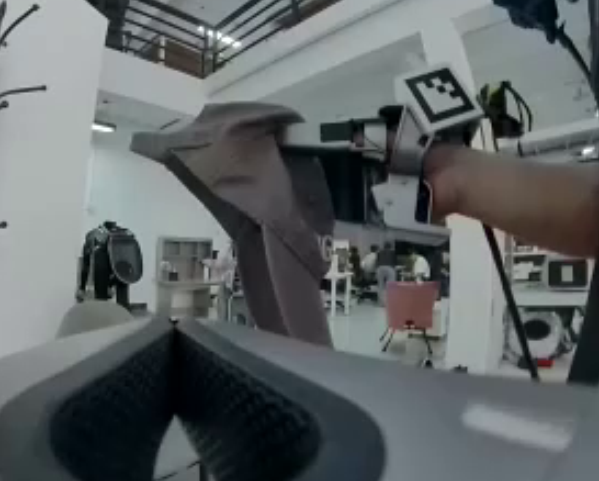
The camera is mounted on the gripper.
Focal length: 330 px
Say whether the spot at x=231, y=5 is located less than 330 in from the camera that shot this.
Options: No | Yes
Yes
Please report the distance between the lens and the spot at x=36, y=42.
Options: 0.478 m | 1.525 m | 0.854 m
0.854 m
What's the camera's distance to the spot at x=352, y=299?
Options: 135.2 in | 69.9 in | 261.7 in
261.7 in
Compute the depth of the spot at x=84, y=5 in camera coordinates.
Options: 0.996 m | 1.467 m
0.996 m
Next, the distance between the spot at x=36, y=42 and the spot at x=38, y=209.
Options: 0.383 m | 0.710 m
0.710 m
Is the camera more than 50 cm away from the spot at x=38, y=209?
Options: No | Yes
Yes
